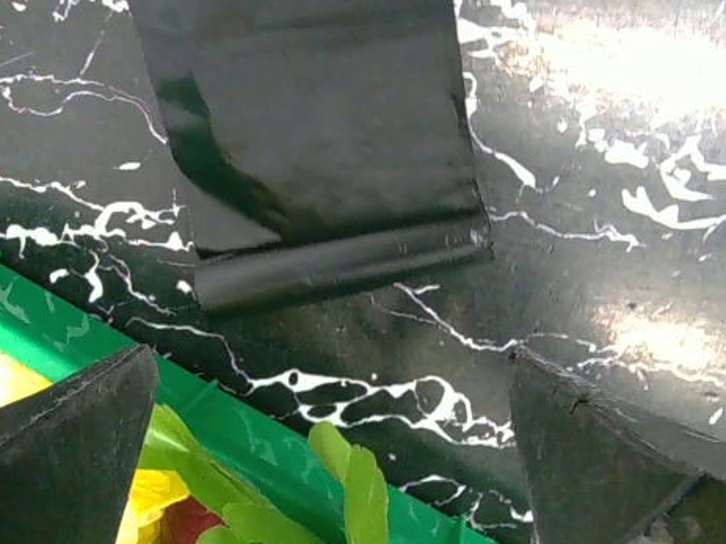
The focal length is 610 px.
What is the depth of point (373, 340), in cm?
26.8
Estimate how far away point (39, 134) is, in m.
0.284
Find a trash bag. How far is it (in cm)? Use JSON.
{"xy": [295, 24], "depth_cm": 24.4}
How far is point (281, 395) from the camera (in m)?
0.285
